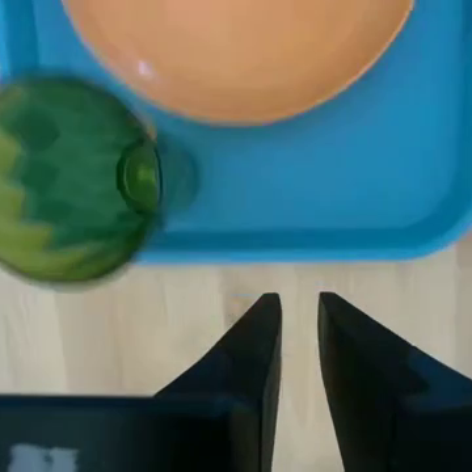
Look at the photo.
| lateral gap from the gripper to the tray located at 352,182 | right: 7 centimetres |
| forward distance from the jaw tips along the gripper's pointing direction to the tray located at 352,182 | 24 centimetres |
